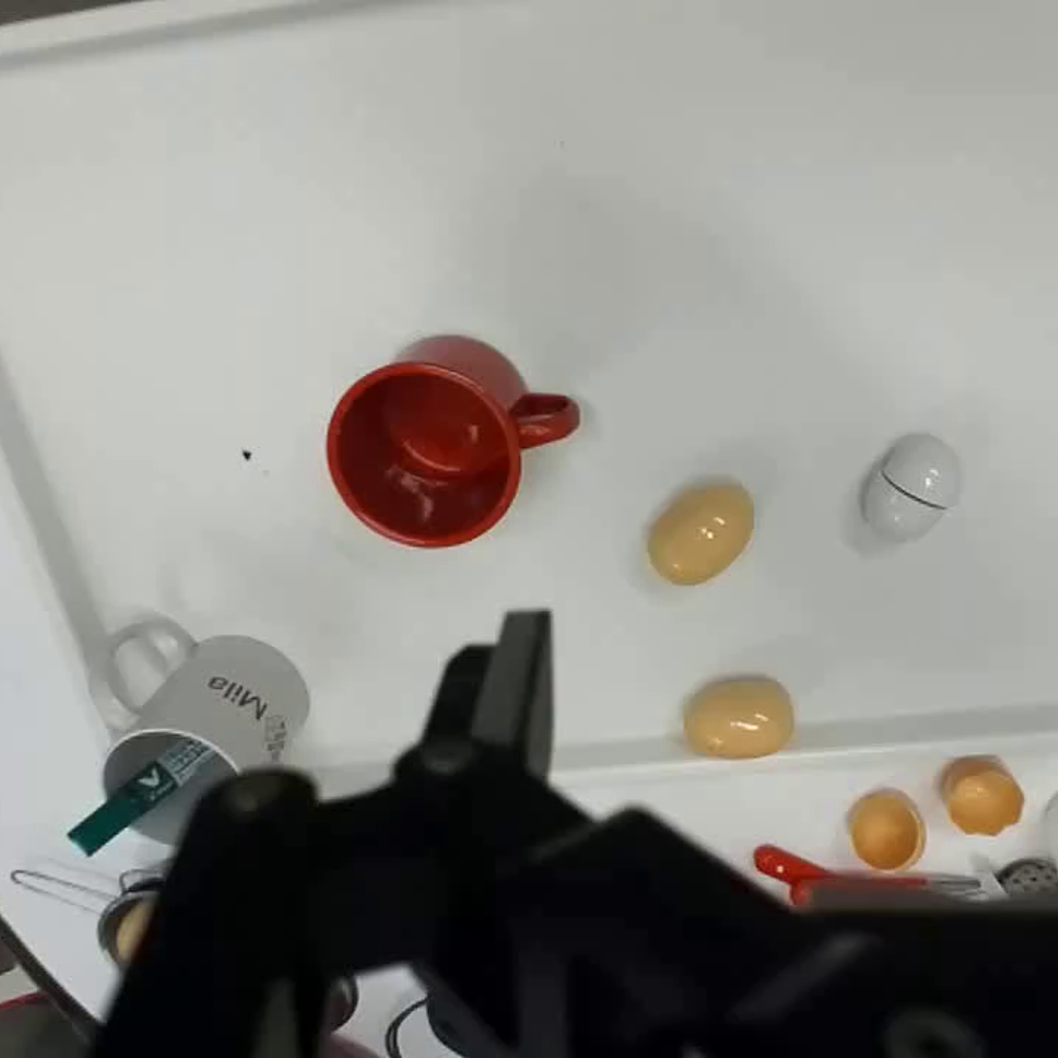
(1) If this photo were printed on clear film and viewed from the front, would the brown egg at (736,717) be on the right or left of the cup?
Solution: right
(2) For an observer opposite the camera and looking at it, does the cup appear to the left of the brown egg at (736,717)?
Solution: no
